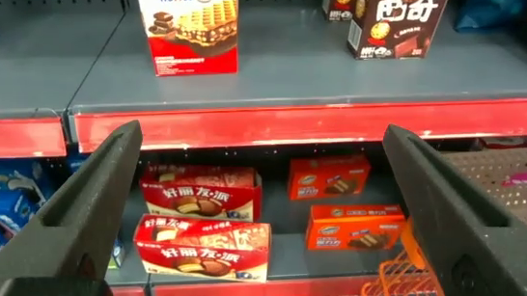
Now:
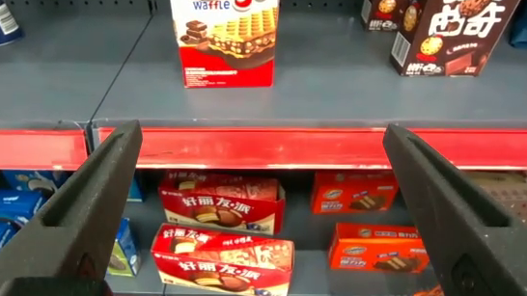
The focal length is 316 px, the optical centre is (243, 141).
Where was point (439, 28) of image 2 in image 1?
[385, 14]
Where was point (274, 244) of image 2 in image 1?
[252, 227]
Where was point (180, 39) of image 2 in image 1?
[149, 29]
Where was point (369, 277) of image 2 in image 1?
[343, 255]
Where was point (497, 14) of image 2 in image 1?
[434, 1]
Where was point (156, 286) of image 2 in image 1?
[141, 276]
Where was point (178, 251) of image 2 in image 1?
[159, 238]
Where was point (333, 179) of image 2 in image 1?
[307, 166]
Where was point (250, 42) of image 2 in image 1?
[214, 31]
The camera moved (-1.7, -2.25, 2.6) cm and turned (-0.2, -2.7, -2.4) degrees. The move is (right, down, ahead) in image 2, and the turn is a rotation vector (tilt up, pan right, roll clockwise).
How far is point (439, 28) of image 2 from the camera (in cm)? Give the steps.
Match in image 1: (385, 14)
Lens distortion: small
With the camera's turn undone = (385, 14) rotated by (0.2, 2.7, 2.4) degrees = (409, 16)
Disparity in x = 409 − 439 = -30 px
Pixels from centre = 409 − 243 = 166 px
Depth = (focal length × move right − pixels from centre × move ahead) / disparity = (316 × (-1.7) − 166 × 2.6) / (-30) = (-537.2 − 431.6) / (-30) = -968.8 / (-30) = 32.3 cm
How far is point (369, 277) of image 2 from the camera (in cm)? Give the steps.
Match in image 1: (343, 255)
Lens distortion: small
With the camera's turn undone = (343, 255) rotated by (0.2, 2.7, 2.4) degrees = (355, 260)
Disparity in y = 260 − 277 = -17 px
Pixels from centre = 260 − 141 = 119 px
Depth = (focal length × move down − pixels from centre × move ahead) / disparity = (316 × (-2.25) − 119 × 2.6) / (-17) = (-711 − 309.4) / (-17) = -1020.4 / (-17) = 60.0 cm
